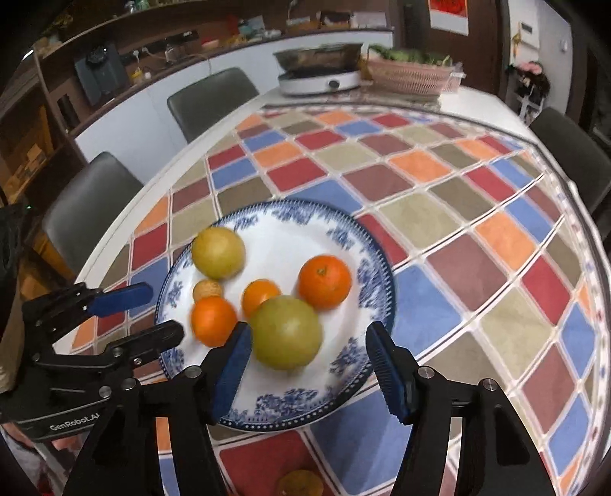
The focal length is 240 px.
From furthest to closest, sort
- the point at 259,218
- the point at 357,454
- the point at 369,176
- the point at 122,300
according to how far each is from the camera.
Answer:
the point at 369,176
the point at 259,218
the point at 122,300
the point at 357,454

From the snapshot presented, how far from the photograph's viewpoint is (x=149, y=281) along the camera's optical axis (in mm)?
234

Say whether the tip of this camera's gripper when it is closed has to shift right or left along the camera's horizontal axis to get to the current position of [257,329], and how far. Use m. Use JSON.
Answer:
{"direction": "left", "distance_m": 0.031}

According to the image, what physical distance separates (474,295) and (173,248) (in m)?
0.327

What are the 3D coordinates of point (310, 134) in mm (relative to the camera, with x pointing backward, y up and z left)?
(-367, 223, -2)

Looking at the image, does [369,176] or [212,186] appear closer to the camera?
[369,176]

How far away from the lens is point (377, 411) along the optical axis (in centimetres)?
13.2

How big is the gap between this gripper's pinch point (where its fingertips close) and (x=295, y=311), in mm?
13

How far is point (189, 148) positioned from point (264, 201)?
0.374 m

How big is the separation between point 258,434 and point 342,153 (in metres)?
0.345

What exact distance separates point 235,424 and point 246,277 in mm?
127

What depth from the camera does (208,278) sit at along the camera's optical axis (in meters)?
0.210

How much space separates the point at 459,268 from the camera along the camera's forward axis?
0.182m

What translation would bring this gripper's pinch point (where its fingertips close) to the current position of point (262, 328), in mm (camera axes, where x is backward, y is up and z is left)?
(-1, -1, 28)

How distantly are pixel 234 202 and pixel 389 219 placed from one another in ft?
0.623

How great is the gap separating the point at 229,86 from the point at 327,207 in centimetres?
80.0

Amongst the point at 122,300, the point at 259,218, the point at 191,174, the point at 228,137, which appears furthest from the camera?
the point at 228,137

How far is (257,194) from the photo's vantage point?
285 millimetres

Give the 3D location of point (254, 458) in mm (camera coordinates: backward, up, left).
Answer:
(-122, -140, 39)

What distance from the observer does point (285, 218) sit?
0.237 m

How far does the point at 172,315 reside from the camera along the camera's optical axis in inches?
7.51

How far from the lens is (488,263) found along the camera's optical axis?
0.177m

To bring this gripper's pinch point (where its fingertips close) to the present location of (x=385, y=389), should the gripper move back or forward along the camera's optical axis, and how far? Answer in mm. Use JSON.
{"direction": "back", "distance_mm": 45}

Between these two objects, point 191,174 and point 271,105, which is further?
point 271,105

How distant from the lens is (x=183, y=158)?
42.5cm

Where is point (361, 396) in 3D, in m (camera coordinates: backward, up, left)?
(-0.140, -0.092, -0.036)

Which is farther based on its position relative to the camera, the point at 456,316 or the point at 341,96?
the point at 341,96
